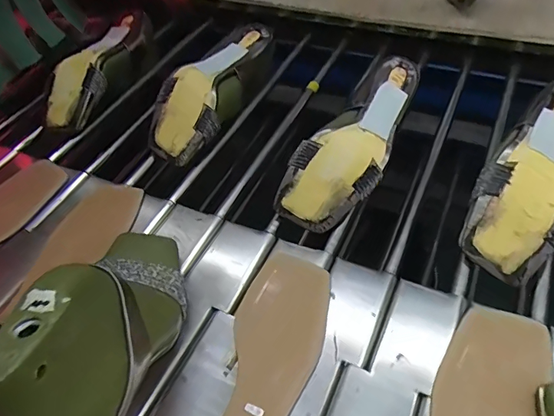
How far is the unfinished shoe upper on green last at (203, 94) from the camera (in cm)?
57.3
